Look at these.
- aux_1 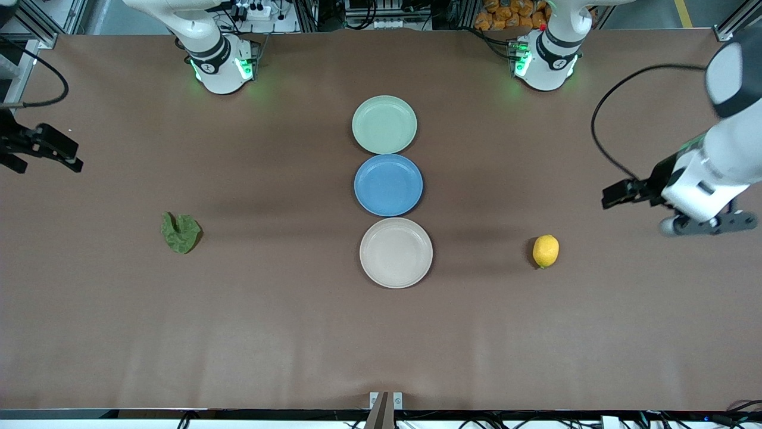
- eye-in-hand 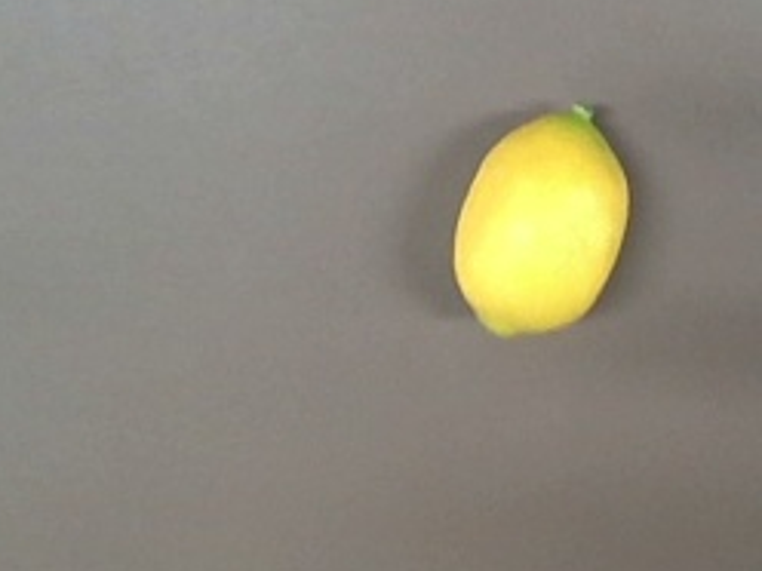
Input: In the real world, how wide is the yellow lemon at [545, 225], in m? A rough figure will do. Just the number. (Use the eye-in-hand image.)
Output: 0.06
